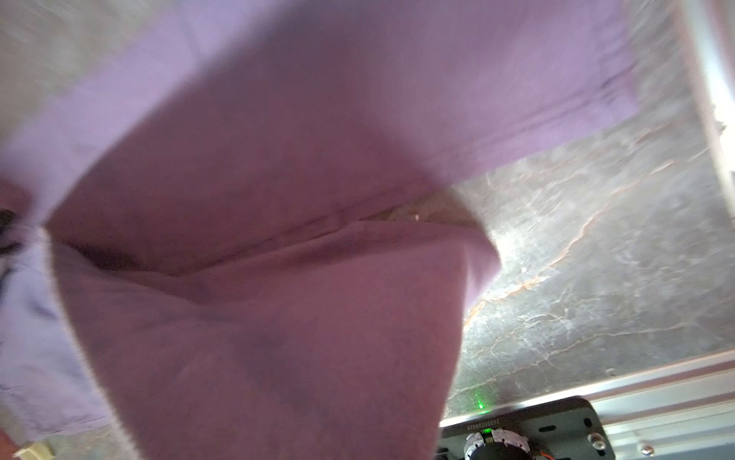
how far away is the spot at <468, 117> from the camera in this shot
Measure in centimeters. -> about 20.5 centimeters
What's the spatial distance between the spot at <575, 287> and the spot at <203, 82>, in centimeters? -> about 37.5 centimeters
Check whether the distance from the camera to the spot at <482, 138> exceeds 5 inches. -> yes
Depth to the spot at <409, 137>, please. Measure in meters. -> about 0.218 meters
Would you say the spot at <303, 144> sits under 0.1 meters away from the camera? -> no
